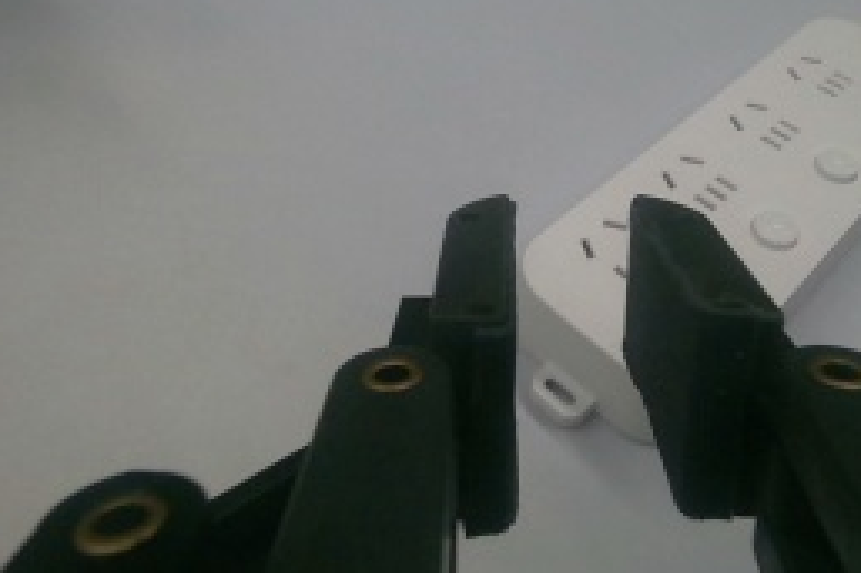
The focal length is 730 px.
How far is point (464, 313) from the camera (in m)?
0.076
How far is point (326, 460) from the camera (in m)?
0.060
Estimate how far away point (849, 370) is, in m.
0.071
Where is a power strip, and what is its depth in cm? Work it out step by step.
Location: (795, 149)
Edges: (656, 143), (798, 296)
Apparent span = √((798 − 656)² + (296 − 143)²) = 209 px
Actual span ≈ 6.7 cm
Depth = focal length × actual span / apparent span = 730 × 6.7 / 209 = 23.4 cm
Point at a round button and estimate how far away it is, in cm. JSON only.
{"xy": [775, 229], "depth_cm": 21.8}
